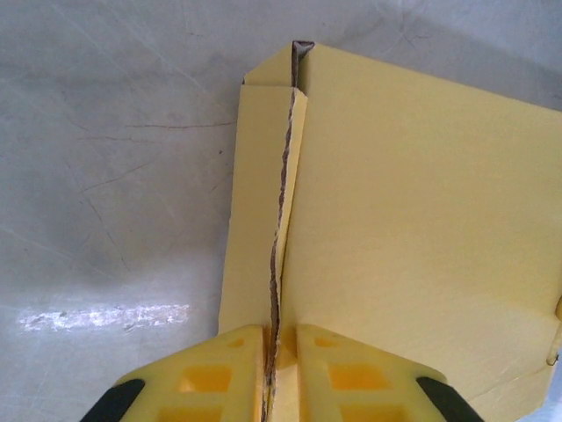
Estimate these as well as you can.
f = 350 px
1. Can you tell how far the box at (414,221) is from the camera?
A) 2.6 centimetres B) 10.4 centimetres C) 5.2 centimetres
B)
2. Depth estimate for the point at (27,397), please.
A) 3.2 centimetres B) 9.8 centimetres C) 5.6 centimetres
B)
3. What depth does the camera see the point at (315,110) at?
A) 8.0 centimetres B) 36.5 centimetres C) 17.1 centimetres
A)
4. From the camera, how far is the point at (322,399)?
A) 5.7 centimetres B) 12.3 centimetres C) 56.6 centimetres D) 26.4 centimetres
A)
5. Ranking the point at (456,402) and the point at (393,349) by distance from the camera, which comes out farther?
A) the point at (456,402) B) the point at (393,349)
B)
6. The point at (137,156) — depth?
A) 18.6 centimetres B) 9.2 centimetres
B)
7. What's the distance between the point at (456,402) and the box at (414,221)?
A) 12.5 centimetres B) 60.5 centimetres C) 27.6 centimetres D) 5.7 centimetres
D)
